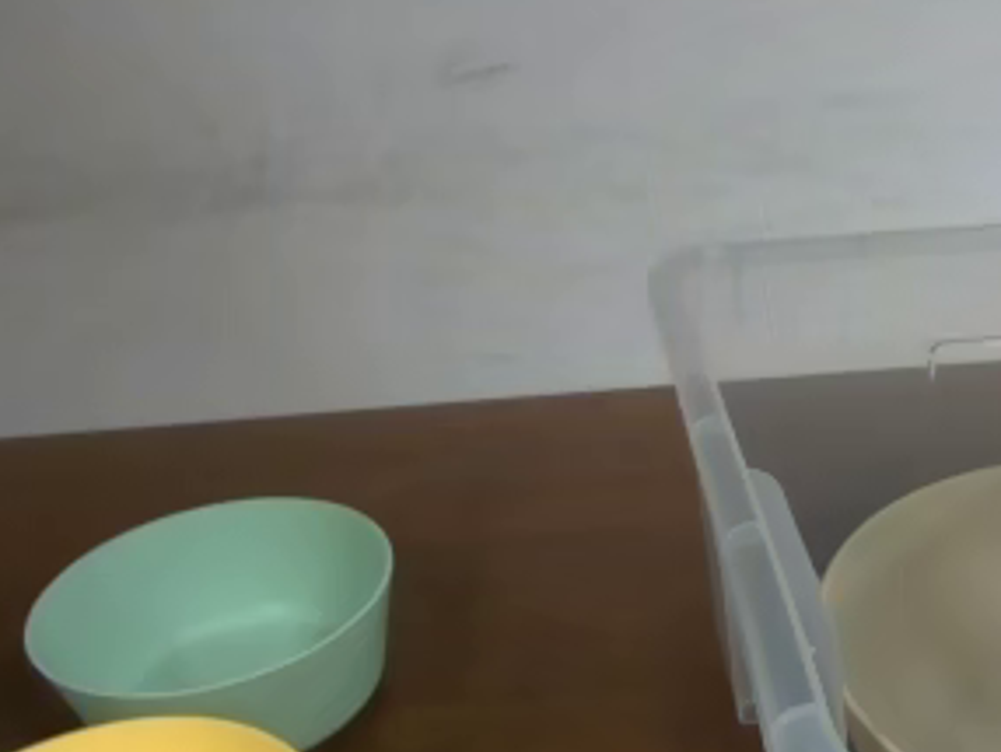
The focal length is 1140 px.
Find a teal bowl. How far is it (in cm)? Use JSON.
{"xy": [215, 617], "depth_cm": 42.4}
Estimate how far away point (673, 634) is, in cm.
42.1
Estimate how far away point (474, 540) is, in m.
0.488
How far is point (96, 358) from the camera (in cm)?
60.1
